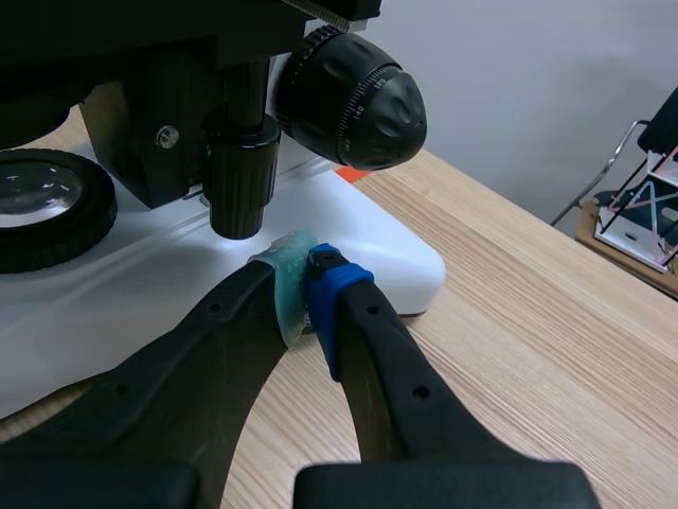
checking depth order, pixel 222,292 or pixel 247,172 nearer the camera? Pixel 222,292
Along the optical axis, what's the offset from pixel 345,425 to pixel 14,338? Around -65 millimetres
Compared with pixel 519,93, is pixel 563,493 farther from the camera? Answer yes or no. No
